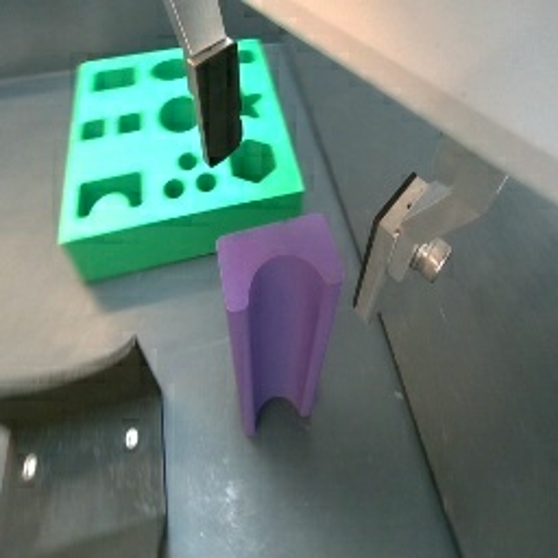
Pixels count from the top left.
> What's the distance to the point at 114,280 from the camera position (mm)?
345
> Which of the point at 391,389 and the point at 508,225 is at the front, depth-wise?
point at 508,225
> ok so the point at 258,105 and the point at 404,338, which one is further away from the camera in this shot
point at 258,105
> the camera and the point at 236,461 less than 600 millimetres apart? Yes or no?
Yes
